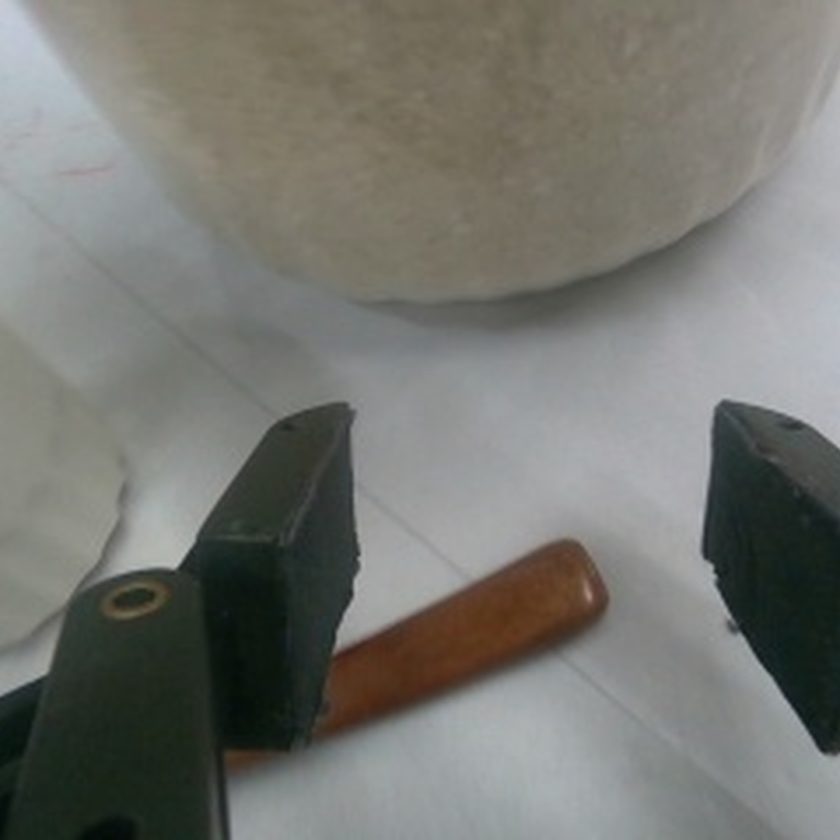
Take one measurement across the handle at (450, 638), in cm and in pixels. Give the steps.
Real size ~ 1.4 cm
Edge pixels: (435, 608), (471, 680)
Apparent size = sqrt((471 - 435)**2 + (680 - 608)**2) = 80 px
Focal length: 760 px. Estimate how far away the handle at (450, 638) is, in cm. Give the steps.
Distance = focal length * real size / apparent size = 760 * 1.4 / 80 = 13.3 cm
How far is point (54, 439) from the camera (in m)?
0.140
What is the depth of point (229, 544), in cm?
7.1
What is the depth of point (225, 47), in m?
0.105
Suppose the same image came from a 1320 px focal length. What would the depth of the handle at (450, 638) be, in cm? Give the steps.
Distance = focal length * real size / apparent size = 1320 * 1.4 / 80 = 23.1 cm
